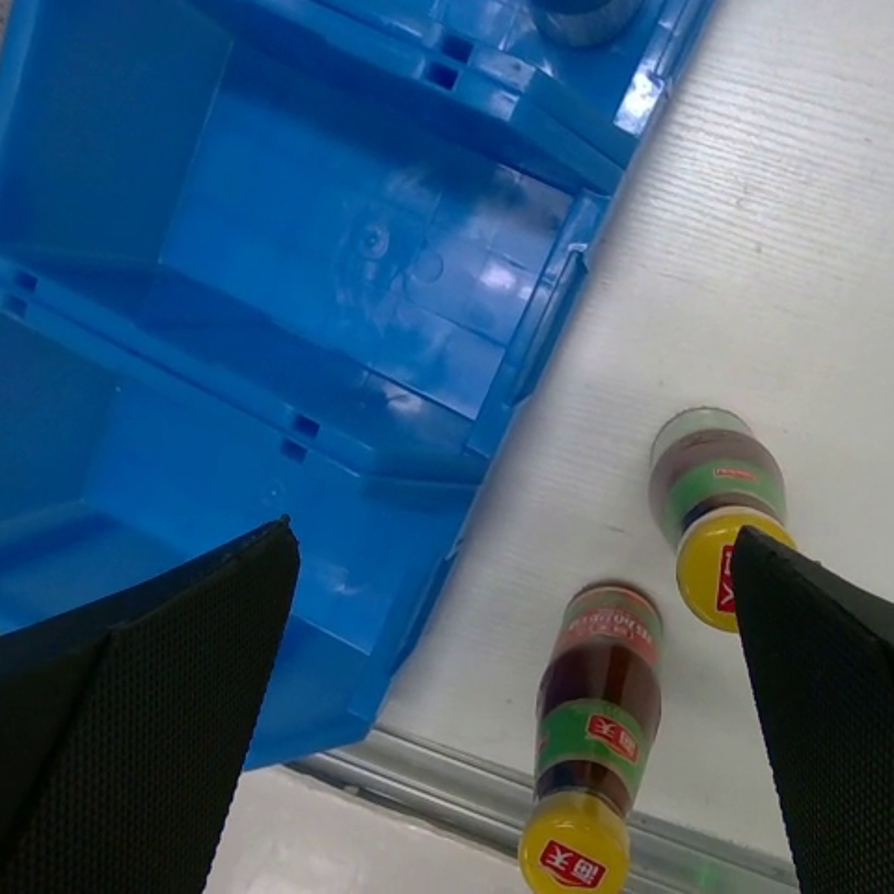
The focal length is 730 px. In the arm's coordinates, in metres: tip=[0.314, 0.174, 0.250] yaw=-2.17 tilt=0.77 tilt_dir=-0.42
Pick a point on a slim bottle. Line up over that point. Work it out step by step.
Slim bottle: pixel (598, 693)
Going straight down, the gripper lands at: (609, 430)
Offset right in the image ≈ 0.008 m
Offset up in the image ≈ -0.089 m
Image right, in the arm's axes = (cos(yaw), sin(yaw)) = (cos(-2.17), sin(-2.17)) = (-0.564, -0.826)
Image up, in the arm's axes = (-sin(yaw), cos(yaw)) = (0.826, -0.564)
Move = offset right × image right + offset up × image up = 0.008 × (-0.564, -0.826) + (-0.089) × (0.826, -0.564) = (-0.078, 0.044) m
New position = tip + move = (0.314, 0.174) + (-0.078, 0.044) = (0.236, 0.218) m
Length of the move = √((-0.078)² + 0.044²) = 0.090 m
Lined up before moving (within 0.02 m)? 0.090 ≥ 0.02, so no
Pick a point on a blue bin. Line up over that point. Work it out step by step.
Blue bin: pixel (274, 241)
Going straight down, the gripper lands at: (609, 430)
Offset right in the image ≈ -0.182 m
Offset up in the image ≈ 0.100 m
Image right, in the arm's axes = (cos(yaw), sin(yaw)) = (cos(-2.17), sin(-2.17)) = (-0.564, -0.826)
Image up, in the arm's axes = (-sin(yaw), cos(yaw)) = (0.826, -0.564)
Move = offset right × image right + offset up × image up = -0.182 × (-0.564, -0.826) + 0.100 × (0.826, -0.564) = (0.185, 0.094) m
New position = tip + move = (0.314, 0.174) + (0.185, 0.094) = (0.499, 0.268) m
Length of the move = √(0.185² + 0.094²) = 0.208 m
Lined up before moving (within 0.02 m)? 0.208 ≥ 0.02, so no
